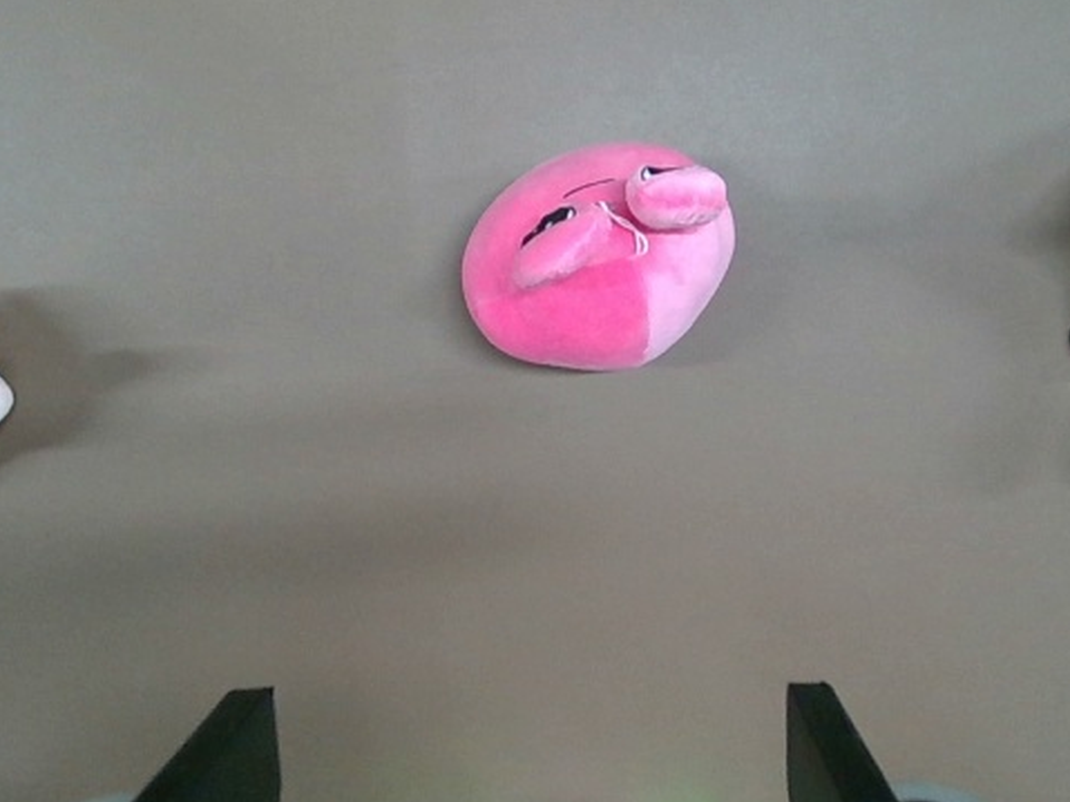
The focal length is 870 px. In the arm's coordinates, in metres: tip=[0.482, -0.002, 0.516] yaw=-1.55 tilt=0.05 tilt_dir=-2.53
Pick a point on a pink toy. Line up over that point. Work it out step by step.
Pink toy: at (602, 251)
Spot straight below the gripper: (552, 357)
Gap right in the picture ~ 0.032 m
Gap up in the picture ~ 0.081 m
Picture right, in the arm's axes = (cos(yaw), sin(yaw)) = (cos(-1.55), sin(-1.55)) = (0.021, -1.000)
Picture up, in the arm's axes = (-sin(yaw), cos(yaw)) = (1.000, 0.021)
Move = gap right * picture right + gap up * picture up = 0.032 * (0.021, -1.000) + 0.081 * (1.000, 0.021) = (0.082, -0.030) m
New position = tip + move = (0.482, -0.002) + (0.082, -0.030) = (0.564, -0.032) m
Distance to move = sqrt(0.082**2 + (-0.030)**2) = 0.087 m
Lined up already (within 0.02 m)? 0.087 >= 0.02, so no
